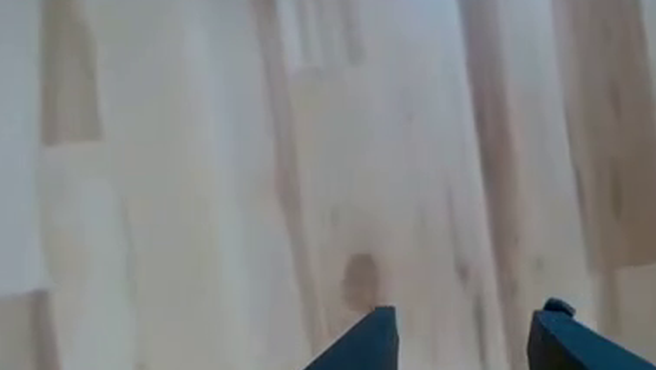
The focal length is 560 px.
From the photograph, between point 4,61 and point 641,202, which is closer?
point 641,202

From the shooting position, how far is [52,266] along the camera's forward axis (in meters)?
0.296

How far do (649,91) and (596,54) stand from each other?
0.104 ft

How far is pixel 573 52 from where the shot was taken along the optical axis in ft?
0.865

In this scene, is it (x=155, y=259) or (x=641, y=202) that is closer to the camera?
(x=641, y=202)

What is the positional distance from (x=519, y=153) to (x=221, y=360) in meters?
0.177

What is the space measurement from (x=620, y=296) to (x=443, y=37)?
152mm

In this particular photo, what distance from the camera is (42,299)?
29.5 cm

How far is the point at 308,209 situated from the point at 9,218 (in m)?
0.148

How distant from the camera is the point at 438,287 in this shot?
0.871 ft

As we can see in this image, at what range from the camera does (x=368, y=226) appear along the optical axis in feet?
0.895

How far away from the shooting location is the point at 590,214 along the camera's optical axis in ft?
0.842

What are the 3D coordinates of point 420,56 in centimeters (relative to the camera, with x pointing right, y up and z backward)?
(4.6, 6.2, -27.5)

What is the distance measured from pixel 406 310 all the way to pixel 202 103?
142 mm

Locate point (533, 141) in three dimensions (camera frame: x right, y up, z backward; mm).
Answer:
(100, 21, -264)

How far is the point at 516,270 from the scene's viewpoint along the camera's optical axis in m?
0.260

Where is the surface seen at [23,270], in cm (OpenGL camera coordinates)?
(-14.8, -4.3, -29.8)

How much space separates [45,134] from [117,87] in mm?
42

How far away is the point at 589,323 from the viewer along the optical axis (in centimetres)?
25.3

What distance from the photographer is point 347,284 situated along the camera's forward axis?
0.272m
